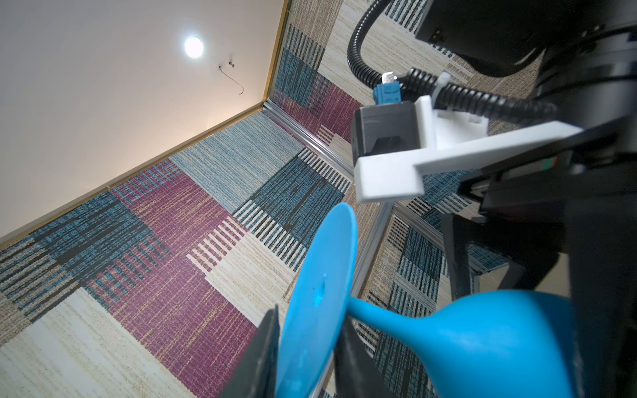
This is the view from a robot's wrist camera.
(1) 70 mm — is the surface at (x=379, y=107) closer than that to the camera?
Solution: no
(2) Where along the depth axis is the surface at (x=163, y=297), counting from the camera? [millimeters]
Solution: 424 mm
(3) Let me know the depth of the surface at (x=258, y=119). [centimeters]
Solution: 81.7 cm
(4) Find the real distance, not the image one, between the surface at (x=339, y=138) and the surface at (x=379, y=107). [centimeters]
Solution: 70.5 cm
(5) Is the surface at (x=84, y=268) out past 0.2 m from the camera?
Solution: yes
